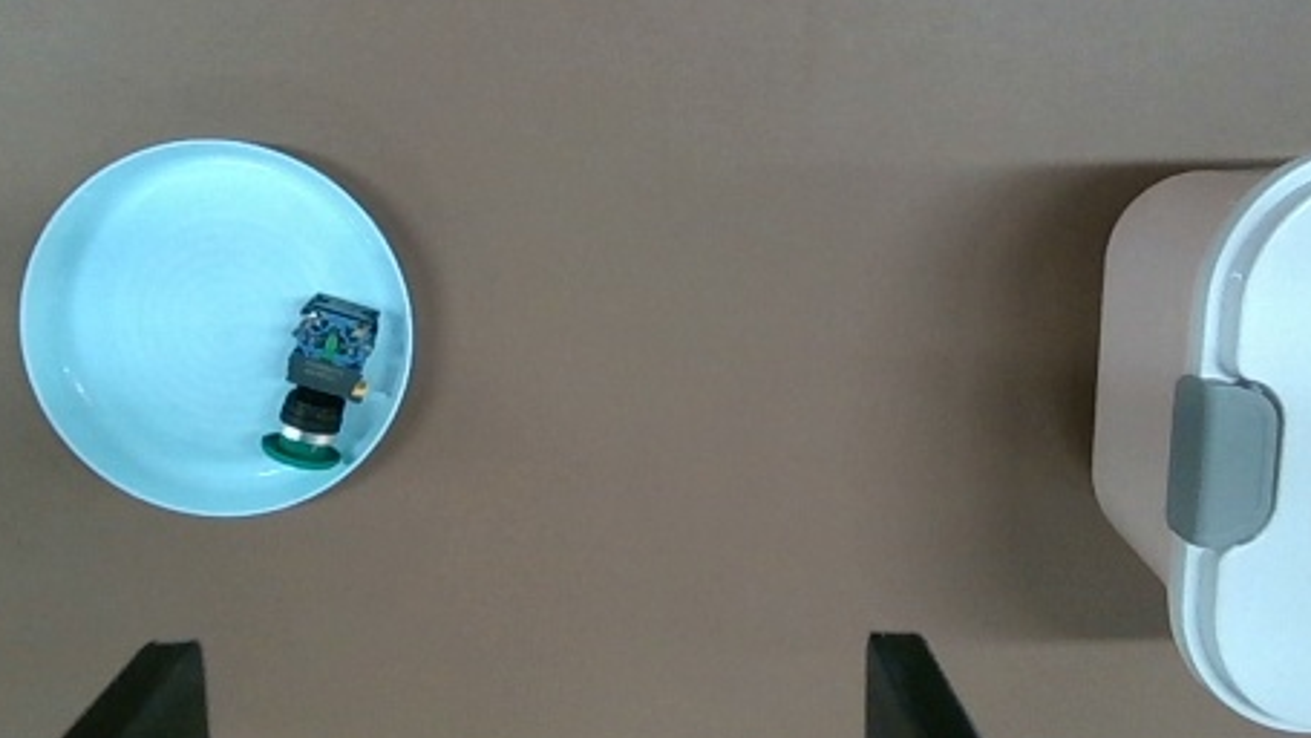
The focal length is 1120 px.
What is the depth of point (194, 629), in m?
0.570
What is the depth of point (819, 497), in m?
0.573
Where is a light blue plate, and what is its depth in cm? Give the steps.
Location: (174, 278)
Opposite edges: (21, 328), (410, 328)
Span in pixels = 410 − 21 = 389 px
Actual span ≈ 18.5 cm
Distance from the camera = focal length × actual span / span in pixels = 1120 × 18.5 / 389 = 53.3 cm
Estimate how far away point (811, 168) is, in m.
0.546
